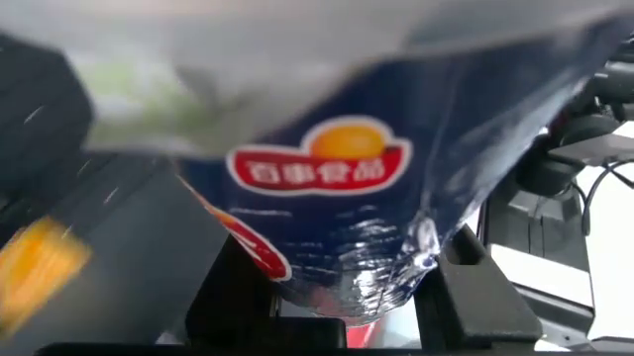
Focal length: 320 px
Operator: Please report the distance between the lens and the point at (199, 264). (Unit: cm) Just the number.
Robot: 34.2
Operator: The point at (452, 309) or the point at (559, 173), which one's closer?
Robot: point at (452, 309)
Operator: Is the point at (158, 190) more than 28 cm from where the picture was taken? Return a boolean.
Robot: true
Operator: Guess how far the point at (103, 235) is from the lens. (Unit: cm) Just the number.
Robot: 36.1
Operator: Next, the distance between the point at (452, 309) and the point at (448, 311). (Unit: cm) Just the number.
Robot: 0.2
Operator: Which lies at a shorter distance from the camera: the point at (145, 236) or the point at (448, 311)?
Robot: point at (448, 311)
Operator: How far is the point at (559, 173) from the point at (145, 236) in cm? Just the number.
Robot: 53.7
